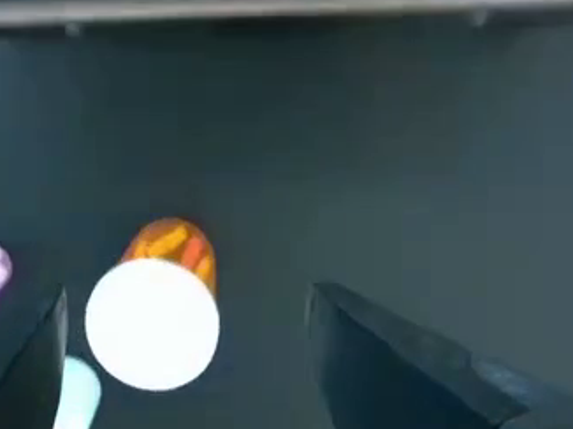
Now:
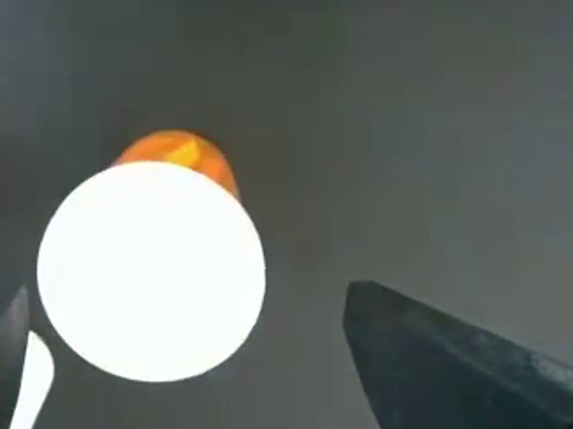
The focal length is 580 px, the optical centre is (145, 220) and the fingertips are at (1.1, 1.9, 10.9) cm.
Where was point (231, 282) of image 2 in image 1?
[195, 327]
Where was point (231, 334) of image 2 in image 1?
[197, 357]
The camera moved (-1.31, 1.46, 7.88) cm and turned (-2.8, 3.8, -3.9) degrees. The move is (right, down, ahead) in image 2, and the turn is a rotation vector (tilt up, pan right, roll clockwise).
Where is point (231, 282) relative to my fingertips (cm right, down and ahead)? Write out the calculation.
Match in image 1: (195, 327)
Lens distortion: small
Corrected for the turn = (195, 327) rotated by (2.8, -3.8, 3.9) degrees = (150, 299)
Shift in x = 150 − 231 = -81 px
Pixels from centre = 150 − 145 = 5 px
Depth = (focal length × move right − pixels from centre × move ahead) / shift = (580 × (-1.31) − 5 × 7.88) / (-81) = (-759.8 − 39.4) / (-81) = -799.2 / (-81) = 9.9 cm
Right of the camera = (x − centre x) × depth / focal length = (231 − 145) × 9.9 / 580 = 1.5 cm
Down from the camera = (y − centre y) × depth / focal length = (282 − 220) × 9.9 / 580 = 1.1 cm
From the fingertips = (right, down, depth) − fingertips = (1.5, 1.1, 9.9) − (1.1, 1.9, 10.9) = (0.4, -0.8, -1.0) cm
Would the fingertips close on that exact spot? maybe
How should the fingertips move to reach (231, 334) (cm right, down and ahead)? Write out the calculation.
Match in image 1: (197, 357)
Lens distortion: small
Corrected for the turn = (197, 357) rotated by (2.8, -3.8, 3.9) degrees = (150, 329)
Shift in x = 150 − 231 = -81 px
Pixels from centre = 150 − 145 = 5 px
Depth = (focal length × move right − pixels from centre × move ahead) / shift = (580 × (-1.31) − 5 × 7.88) / (-81) = (-759.8 − 39.4) / (-81) = -799.2 / (-81) = 9.9 cm
Right of the camera = (x − centre x) × depth / focal length = (231 − 145) × 9.9 / 580 = 1.5 cm
Down from the camera = (y − centre y) × depth / focal length = (334 − 220) × 9.9 / 580 = 1.9 cm
From the fingertips = (right, down, depth) − fingertips = (1.5, 1.9, 9.9) − (1.1, 1.9, 10.9) = (0.4, 0.0, -1.0) cm
Would the fingertips close on that exact spot? yes
